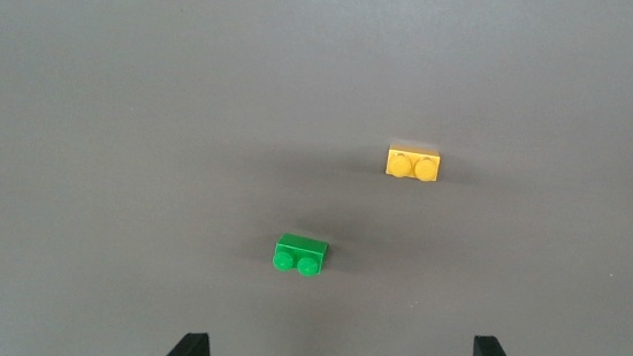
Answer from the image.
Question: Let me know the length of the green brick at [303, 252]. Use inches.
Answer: 2.5 in

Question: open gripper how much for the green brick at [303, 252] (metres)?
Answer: 0.040 m

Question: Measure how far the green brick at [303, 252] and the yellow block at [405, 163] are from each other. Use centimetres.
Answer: 18.0 cm

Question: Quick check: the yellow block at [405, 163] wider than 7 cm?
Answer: no

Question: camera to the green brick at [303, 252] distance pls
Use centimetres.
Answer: 58.6 cm

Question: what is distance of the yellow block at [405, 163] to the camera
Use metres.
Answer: 0.542 m

